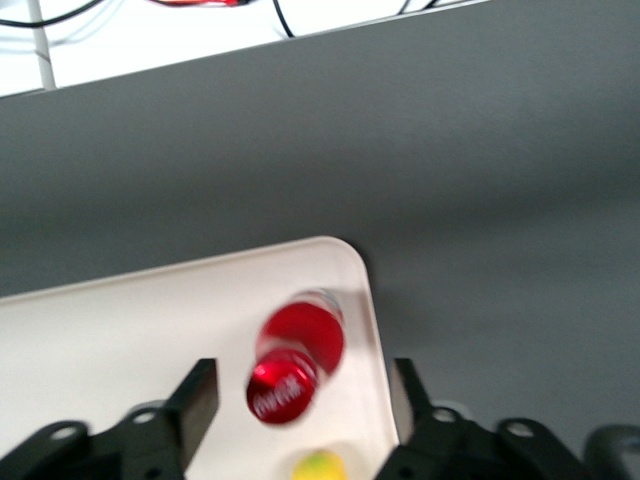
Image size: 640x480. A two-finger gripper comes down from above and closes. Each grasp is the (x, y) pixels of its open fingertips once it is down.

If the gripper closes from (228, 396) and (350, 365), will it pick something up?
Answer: Yes

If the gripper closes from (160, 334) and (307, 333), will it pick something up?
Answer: No

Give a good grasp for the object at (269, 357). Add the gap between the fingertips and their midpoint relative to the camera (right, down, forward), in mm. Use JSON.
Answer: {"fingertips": [[236, 346], [343, 364]], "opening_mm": 60, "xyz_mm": [-19, 63, 213]}

